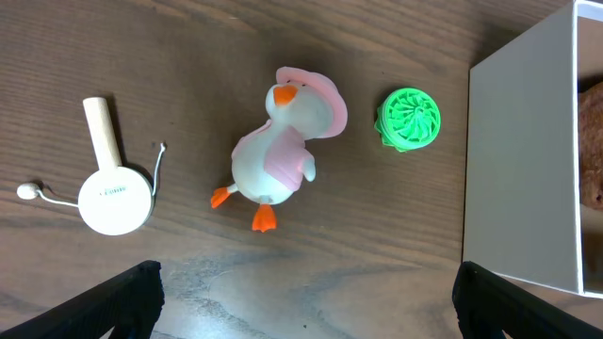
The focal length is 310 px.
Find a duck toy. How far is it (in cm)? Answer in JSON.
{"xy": [273, 161], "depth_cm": 20.5}
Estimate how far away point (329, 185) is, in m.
0.260
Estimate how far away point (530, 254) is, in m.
0.198
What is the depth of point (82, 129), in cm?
23.6
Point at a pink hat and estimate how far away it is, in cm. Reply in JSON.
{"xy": [287, 73], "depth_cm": 22.4}
